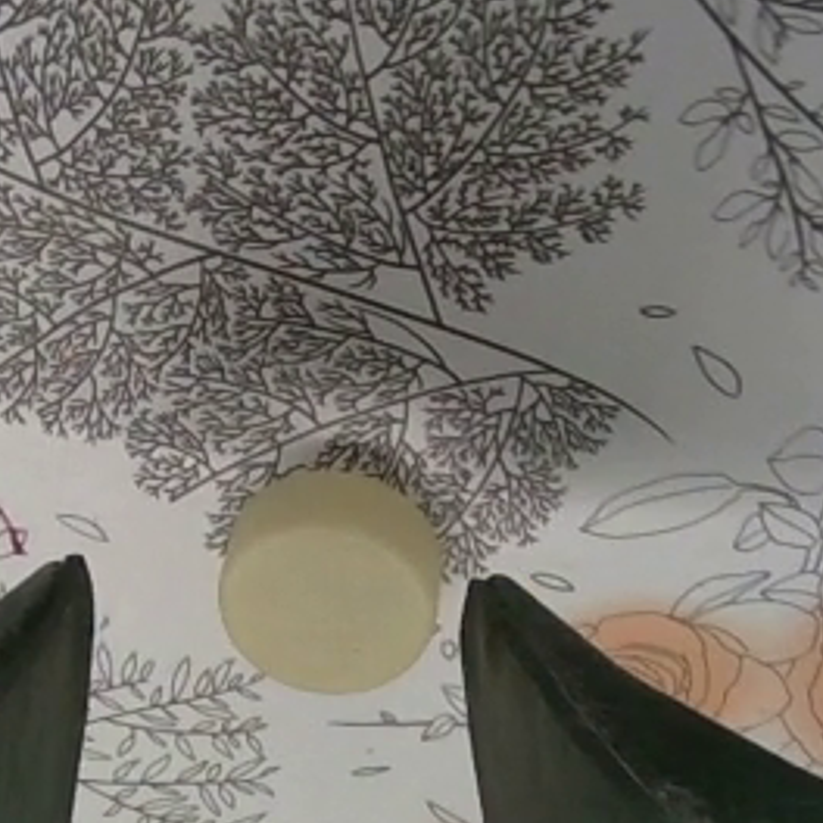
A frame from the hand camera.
Exceeds 5.5 centimetres in width: the pale round bottle cap at column 332, row 581?
[1] Yes
[2] No
[2]

Estimate how far from the lens the pale round bottle cap at column 332, row 581 is.
[1] 22.9 centimetres
[2] 16.0 centimetres
[2]

